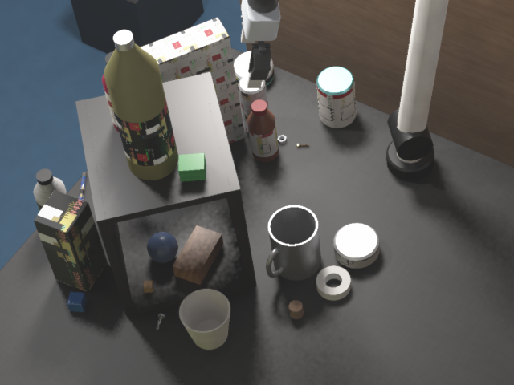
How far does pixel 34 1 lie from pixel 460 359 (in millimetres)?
2425

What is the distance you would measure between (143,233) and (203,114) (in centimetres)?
32.7

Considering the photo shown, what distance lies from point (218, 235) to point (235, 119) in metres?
0.27

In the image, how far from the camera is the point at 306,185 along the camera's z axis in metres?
2.75

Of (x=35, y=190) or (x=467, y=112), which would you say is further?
(x=467, y=112)

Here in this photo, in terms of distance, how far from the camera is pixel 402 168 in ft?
8.89

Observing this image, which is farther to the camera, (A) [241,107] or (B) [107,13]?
(B) [107,13]

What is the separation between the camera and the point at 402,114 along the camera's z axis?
261.9 cm

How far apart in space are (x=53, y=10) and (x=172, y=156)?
2.17 m

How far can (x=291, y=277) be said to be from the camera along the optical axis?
261.4 cm

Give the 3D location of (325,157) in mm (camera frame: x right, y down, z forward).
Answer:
(136, -69, 2787)

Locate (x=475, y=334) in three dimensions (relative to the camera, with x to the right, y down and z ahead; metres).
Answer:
(0.389, 0.254, 2.516)

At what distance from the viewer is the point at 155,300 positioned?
260.4 cm

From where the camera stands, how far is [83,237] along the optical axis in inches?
100.59

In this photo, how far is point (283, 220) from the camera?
2606 mm

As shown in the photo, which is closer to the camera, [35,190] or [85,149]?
[85,149]

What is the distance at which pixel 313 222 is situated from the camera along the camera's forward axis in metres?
2.58
